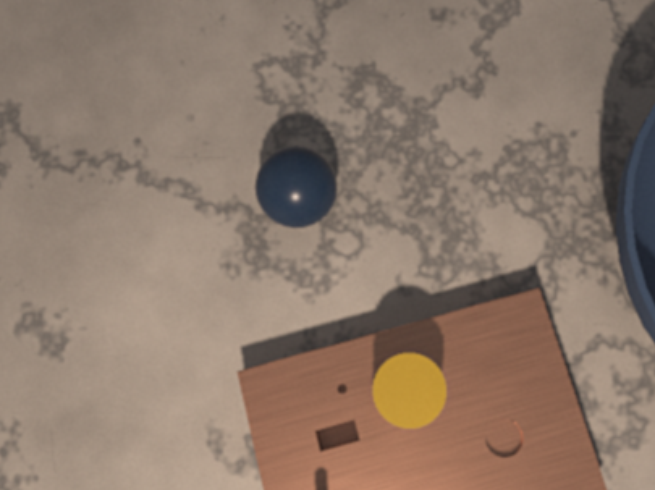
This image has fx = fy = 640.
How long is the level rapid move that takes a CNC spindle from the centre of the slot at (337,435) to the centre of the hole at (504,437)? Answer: 3 in
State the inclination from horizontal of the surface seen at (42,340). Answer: 0°
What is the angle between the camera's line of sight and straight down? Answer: 13°
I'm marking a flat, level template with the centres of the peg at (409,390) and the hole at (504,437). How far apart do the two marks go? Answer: 2 in
